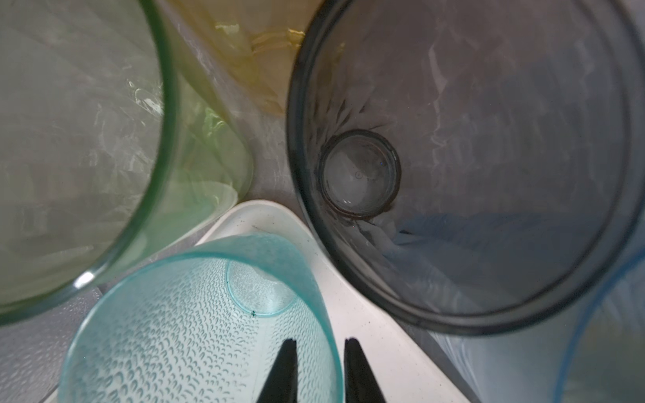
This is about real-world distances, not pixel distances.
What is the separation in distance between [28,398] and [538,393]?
29.6cm

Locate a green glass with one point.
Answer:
(51, 137)

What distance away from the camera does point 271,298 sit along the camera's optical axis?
7.34 inches

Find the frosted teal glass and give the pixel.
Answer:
[202, 341]

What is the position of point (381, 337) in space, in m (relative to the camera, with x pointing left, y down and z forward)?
(-0.044, 0.094, 0.196)

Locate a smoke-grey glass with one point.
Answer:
[475,145]

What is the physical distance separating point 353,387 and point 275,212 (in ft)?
0.413

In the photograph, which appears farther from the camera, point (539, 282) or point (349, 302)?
point (349, 302)

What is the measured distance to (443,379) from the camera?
7.74 inches

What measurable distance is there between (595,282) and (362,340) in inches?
6.36

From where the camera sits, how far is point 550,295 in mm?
60

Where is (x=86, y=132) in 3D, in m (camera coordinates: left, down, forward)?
(0.161, -0.044, 0.182)

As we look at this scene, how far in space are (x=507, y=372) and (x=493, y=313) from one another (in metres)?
0.024

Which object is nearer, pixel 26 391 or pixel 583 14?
pixel 583 14

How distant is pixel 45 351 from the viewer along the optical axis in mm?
185

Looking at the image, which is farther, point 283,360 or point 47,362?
point 47,362

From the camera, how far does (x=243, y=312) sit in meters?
0.180

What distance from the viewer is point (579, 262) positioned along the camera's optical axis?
0.202 ft

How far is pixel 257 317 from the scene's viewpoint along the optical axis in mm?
183

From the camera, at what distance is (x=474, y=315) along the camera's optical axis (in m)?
0.060
